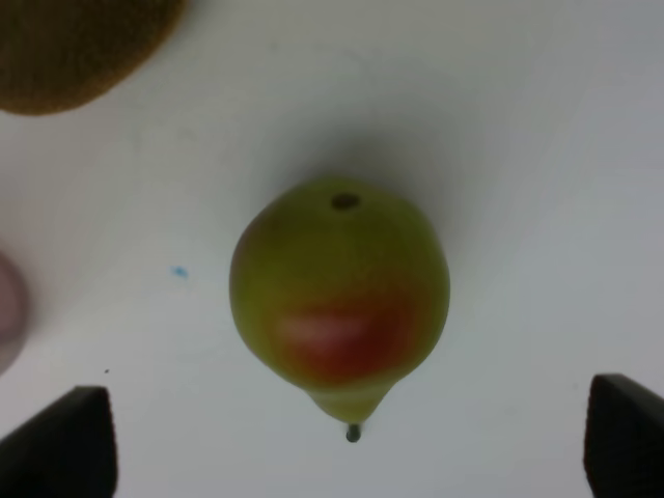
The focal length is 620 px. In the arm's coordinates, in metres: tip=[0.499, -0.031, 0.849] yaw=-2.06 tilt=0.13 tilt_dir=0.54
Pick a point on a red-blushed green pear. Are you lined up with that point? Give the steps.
Red-blushed green pear: at (339, 296)
Spot straight below the gripper: (368, 305)
Error right in the picture ≈ -0.007 m
Error up in the picture ≈ 0.003 m
Picture right, in the arm's axes = (cos(yaw), sin(yaw)) = (cos(-2.06), sin(-2.06)) = (-0.470, -0.883)
Picture up, in the arm's axes = (-sin(yaw), cos(yaw)) = (0.883, -0.470)
Move = error right × picture right + error up × picture up = -0.007 × (-0.470, -0.883) + 0.003 × (0.883, -0.470) = (0.006, 0.005) m
Target = tip + move = (0.499, -0.031) + (0.006, 0.005) = (0.505, -0.026) m
Length of the move = √(0.006² + 0.005²) = 0.008 m
Lined up (within 0.02 m)? 0.008 < 0.02, so yes
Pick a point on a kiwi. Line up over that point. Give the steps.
Kiwi: at (73, 47)
Spot straight below the gripper: (368, 305)
Error right in the picture ≈ -0.083 m
Error up in the picture ≈ 0.066 m
Picture right, in the arm's axes = (cos(yaw), sin(yaw)) = (cos(-2.06), sin(-2.06)) = (-0.470, -0.883)
Picture up, in the arm's axes = (-sin(yaw), cos(yaw)) = (0.883, -0.470)
Move = error right × picture right + error up × picture up = -0.083 × (-0.470, -0.883) + 0.066 × (0.883, -0.470) = (0.097, 0.042) m
Target = tip + move = (0.499, -0.031) + (0.097, 0.042) = (0.596, 0.011) m
Length of the move = √(0.097² + 0.042²) = 0.106 m
Lined up before moving (within 0.02 m)? 0.106 ≥ 0.02, so no
